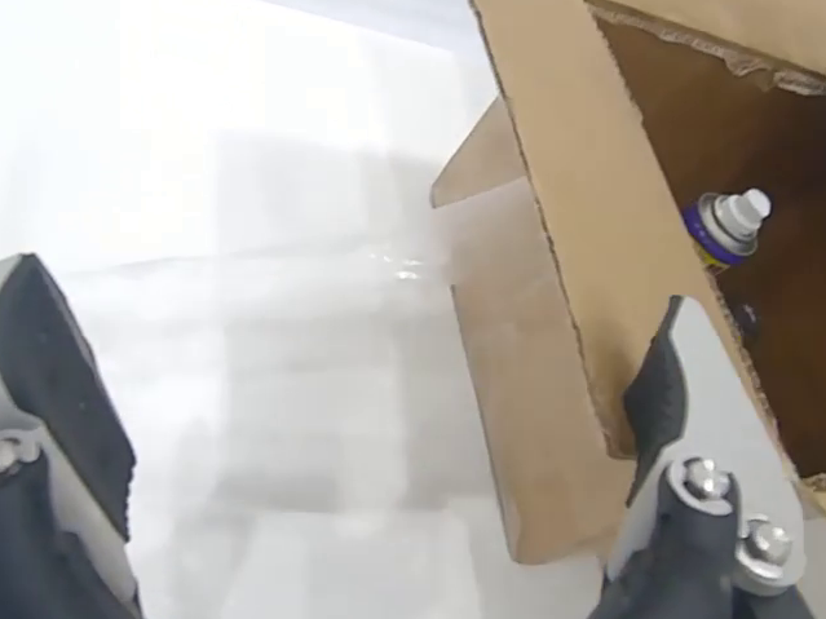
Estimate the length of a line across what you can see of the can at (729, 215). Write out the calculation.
Real size ≈ 3.9 cm
Opposite edges: (713, 193), (754, 251)
Apparent size = sqrt((754 - 713)^2 + (251 - 193)^2) = 71 px
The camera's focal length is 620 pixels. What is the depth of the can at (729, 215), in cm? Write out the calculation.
Depth = focal length * real size / apparent size = 620 * 3.9 / 71 = 34.1 cm
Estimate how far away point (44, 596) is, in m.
0.067
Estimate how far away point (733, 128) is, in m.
0.383
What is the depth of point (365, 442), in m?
0.316
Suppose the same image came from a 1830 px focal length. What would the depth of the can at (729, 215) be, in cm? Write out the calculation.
Depth = focal length * real size / apparent size = 1830 * 3.9 / 71 = 100.5 cm
